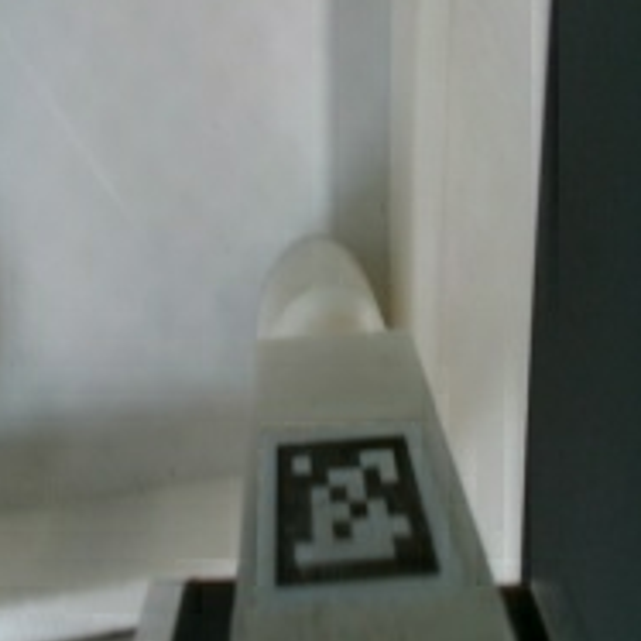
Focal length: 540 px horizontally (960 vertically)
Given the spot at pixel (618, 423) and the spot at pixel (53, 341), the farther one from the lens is the spot at pixel (618, 423).
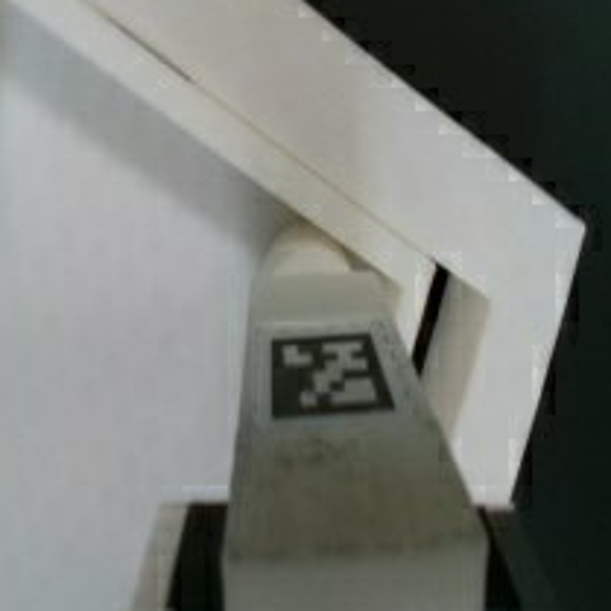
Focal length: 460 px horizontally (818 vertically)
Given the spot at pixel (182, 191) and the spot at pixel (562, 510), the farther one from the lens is the spot at pixel (562, 510).
